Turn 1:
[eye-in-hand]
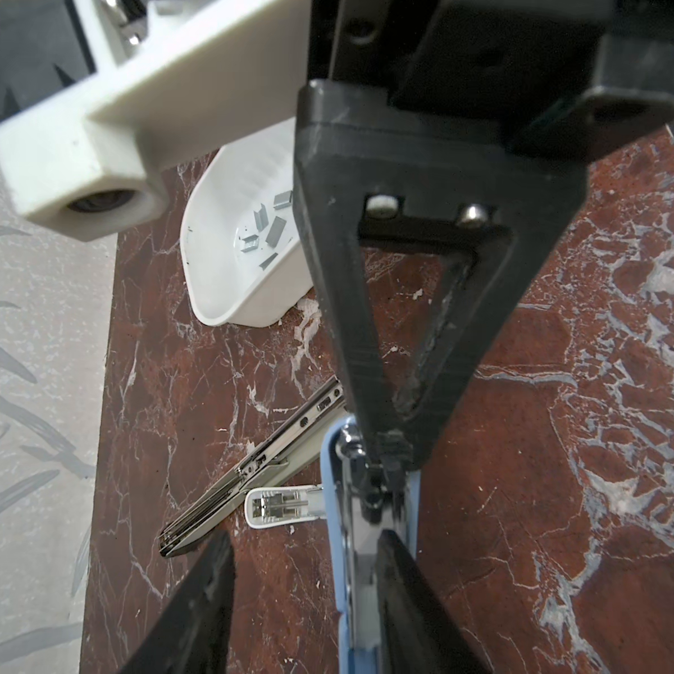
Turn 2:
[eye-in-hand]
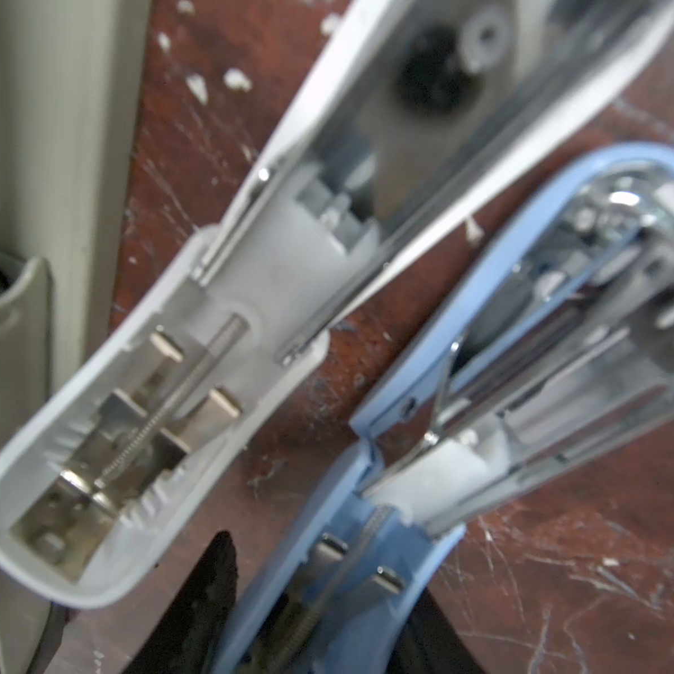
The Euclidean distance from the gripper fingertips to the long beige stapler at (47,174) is 9.0 centimetres.
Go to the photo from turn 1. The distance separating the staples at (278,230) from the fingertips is 32.8 centimetres.
